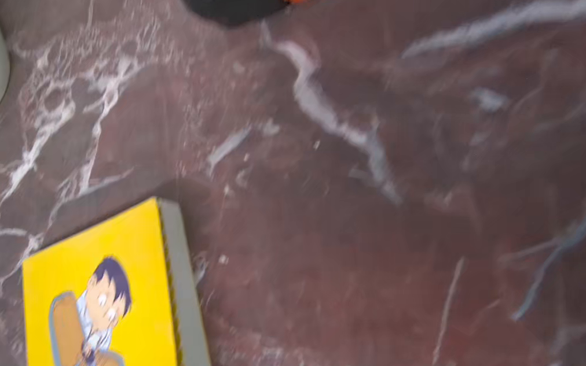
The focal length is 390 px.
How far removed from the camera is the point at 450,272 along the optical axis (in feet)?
0.683

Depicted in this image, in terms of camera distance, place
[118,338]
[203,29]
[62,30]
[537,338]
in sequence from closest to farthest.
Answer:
[537,338] < [118,338] < [203,29] < [62,30]

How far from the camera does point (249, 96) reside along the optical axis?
0.253 meters

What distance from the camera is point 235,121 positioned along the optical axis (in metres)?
0.252

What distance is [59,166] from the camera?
0.947 ft

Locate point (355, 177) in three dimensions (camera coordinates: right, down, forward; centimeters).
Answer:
(3.0, -0.3, 22.7)

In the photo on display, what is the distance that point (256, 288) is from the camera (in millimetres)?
229

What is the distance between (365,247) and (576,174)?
88mm

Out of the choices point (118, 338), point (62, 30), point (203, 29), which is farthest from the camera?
point (62, 30)

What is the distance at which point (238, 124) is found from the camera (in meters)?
0.252

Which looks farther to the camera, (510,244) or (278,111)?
(278,111)

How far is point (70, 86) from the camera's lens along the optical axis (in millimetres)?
302

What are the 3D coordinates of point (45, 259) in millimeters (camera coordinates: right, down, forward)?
(-180, 53, 250)

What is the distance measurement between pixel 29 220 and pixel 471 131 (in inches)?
12.38

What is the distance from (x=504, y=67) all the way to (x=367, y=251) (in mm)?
103

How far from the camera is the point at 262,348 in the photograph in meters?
0.221

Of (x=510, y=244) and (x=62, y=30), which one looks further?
(x=62, y=30)

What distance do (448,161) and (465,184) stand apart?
0.041 feet

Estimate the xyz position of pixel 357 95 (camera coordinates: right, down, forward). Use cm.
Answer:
(3.2, -4.5, 23.5)

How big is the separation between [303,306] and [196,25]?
0.632ft

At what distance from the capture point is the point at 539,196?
20.6 cm

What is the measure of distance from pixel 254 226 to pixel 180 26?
0.152 metres
